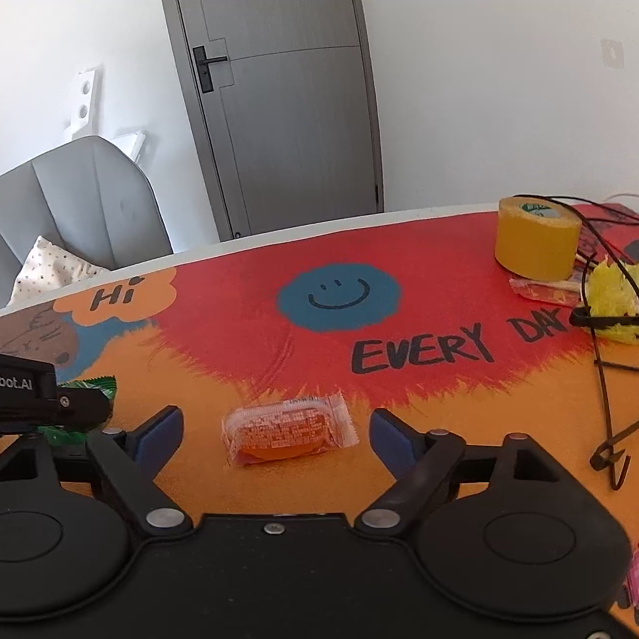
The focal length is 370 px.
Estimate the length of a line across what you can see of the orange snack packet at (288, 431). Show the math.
Physical size ≈ 2.9 cm
Edge pixels: (284, 401), (293, 458)
Apparent size = √((293 - 284)² + (458 - 401)²) = 58 px
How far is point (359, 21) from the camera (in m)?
1.22
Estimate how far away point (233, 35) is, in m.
1.24
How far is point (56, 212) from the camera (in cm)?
71.7
